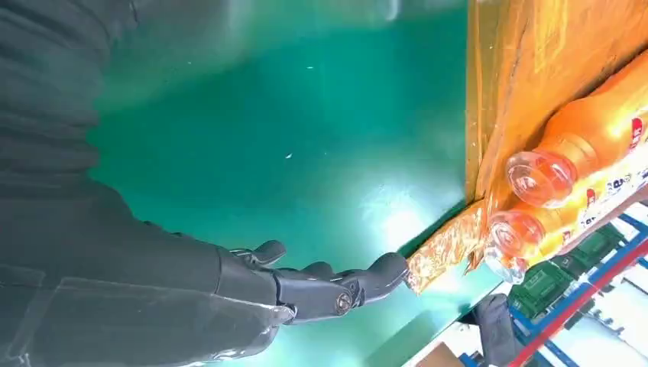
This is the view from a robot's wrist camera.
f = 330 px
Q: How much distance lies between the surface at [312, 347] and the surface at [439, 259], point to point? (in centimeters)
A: 20.4 centimetres
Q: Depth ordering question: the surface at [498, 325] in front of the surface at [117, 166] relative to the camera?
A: no
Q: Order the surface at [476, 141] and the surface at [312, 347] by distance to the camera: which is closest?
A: the surface at [476, 141]
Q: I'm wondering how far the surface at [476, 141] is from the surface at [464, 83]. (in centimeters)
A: 8.3 centimetres
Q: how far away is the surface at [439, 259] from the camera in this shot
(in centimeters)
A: 44.9 centimetres
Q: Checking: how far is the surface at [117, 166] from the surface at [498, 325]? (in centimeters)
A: 86.6 centimetres
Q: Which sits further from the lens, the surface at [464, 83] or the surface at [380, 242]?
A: the surface at [380, 242]
